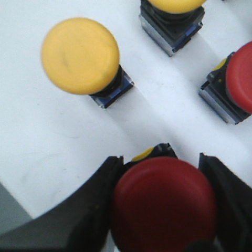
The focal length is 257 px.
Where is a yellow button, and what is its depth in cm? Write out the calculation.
Position in the image: (81, 55)
Endpoints: (41, 56), (119, 56)
Apparent size = 119 − 41 = 78 px
Real size ≈ 3.8 cm
Depth = focal length × real size ÷ apparent size = 257 × 3.8 ÷ 78 = 12.5 cm
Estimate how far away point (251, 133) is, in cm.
19.8
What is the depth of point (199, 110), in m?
0.199
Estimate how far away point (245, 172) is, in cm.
19.7
